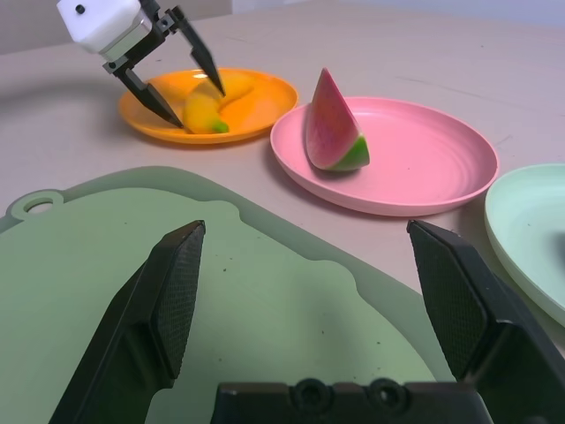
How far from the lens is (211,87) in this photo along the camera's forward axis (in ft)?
1.285

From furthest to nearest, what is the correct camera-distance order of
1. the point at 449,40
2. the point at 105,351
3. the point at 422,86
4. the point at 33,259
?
the point at 449,40
the point at 422,86
the point at 33,259
the point at 105,351

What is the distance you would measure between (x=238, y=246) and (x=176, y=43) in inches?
21.01

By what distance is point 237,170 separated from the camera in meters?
0.322

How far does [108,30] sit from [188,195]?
0.511 ft

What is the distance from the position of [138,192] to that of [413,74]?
437 millimetres

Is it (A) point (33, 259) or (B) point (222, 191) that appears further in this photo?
(B) point (222, 191)

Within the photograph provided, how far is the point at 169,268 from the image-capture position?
0.308 ft

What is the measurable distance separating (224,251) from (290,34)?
1.945 ft

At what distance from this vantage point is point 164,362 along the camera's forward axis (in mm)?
86

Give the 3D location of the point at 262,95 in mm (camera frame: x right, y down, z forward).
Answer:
(-19, -147, 441)

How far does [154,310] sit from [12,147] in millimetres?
363

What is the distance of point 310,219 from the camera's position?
269 mm

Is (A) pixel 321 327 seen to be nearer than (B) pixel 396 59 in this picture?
Yes

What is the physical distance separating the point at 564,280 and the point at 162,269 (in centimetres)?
25.2

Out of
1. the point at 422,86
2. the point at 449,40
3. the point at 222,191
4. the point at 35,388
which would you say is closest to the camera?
the point at 35,388

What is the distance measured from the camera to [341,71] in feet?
1.740

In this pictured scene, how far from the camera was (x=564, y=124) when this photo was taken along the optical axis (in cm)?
38.8

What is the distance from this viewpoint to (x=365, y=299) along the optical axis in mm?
210

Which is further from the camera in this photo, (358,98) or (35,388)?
(358,98)

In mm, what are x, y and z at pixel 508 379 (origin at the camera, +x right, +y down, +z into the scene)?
(52, 38, 77)

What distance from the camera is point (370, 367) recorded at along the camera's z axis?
6.96 inches

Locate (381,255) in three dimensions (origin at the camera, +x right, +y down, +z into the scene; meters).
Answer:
(0.072, 0.030, 0.240)
